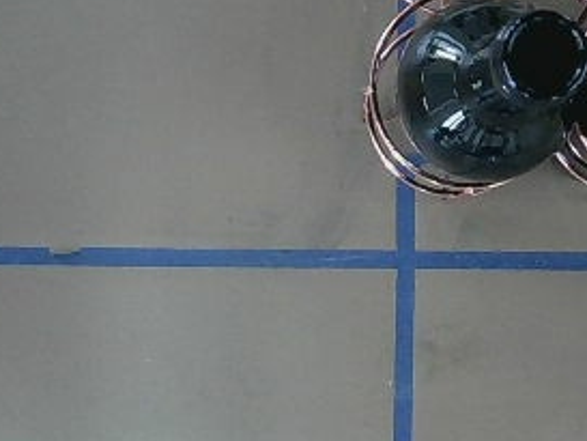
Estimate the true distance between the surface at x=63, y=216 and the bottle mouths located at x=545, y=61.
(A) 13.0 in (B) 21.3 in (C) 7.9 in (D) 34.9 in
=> (A)
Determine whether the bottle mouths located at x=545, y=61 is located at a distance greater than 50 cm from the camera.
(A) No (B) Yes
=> (A)
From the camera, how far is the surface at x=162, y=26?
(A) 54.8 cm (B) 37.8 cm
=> (A)
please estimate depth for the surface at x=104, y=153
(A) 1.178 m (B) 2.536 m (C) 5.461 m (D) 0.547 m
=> (D)
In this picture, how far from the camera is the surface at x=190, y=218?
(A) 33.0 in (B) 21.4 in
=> (B)
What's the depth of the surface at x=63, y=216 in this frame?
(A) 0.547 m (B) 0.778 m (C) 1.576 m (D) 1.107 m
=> (A)
